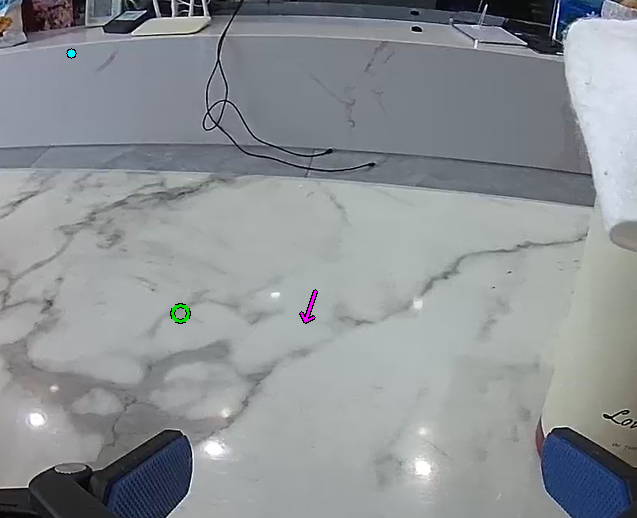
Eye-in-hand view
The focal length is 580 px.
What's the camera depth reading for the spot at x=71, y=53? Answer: 142.5 cm.
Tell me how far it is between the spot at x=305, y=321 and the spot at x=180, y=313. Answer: 7.9 cm.
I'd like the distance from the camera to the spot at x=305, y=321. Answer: 34.9 cm.
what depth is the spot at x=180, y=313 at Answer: 35.5 cm.
